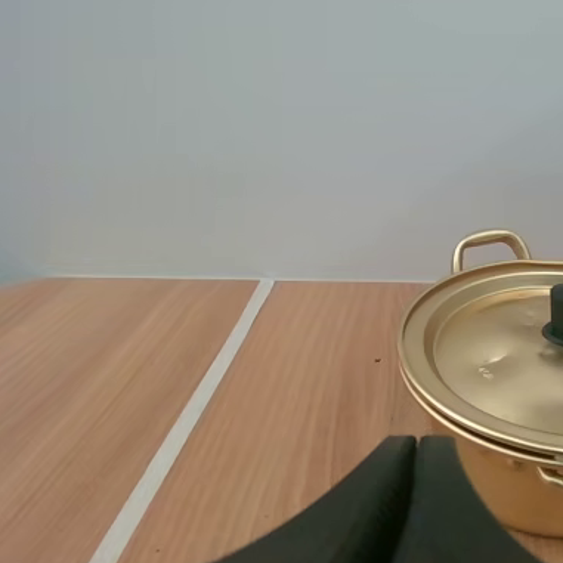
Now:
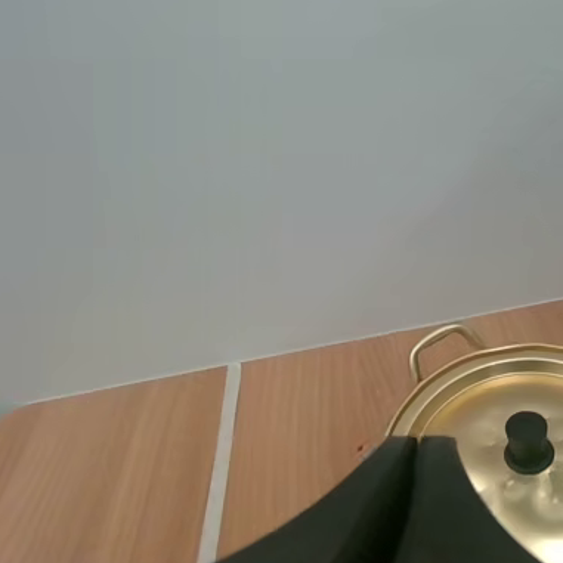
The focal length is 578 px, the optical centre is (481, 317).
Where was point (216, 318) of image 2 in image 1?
[261, 231]
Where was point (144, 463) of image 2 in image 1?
[151, 336]
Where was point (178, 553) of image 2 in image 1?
[160, 407]
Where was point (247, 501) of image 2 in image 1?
[246, 382]
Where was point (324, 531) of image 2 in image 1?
on the gripper
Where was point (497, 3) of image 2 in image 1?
out of view
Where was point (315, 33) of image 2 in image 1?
out of view
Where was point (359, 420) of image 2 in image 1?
[382, 340]
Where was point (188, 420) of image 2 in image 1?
[207, 312]
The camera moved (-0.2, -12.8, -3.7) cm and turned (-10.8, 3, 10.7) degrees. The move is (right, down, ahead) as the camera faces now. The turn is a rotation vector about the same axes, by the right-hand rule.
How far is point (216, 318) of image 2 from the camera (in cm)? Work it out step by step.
In image 1: (261, 231)
Lens distortion: small
Without the rotation = (261, 231) rotated by (10.8, -3, -10.7) degrees = (192, 161)
Parallax in y = 161 − 318 = -157 px
Pixels from centre = 161 − 317 = -156 px
Depth = (focal length × move down − pixels from centre × move ahead) ÷ parallax = (578 × (-12.8) − (-156) × (-3.7)) ÷ (-157) = (-7398.4 − 577.2) ÷ (-157) = -7975.6 ÷ (-157) = 50.8 cm
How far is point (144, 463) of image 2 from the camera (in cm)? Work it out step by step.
In image 1: (151, 336)
Lens distortion: too large to triangulate
Depth ≈ 43.6 cm
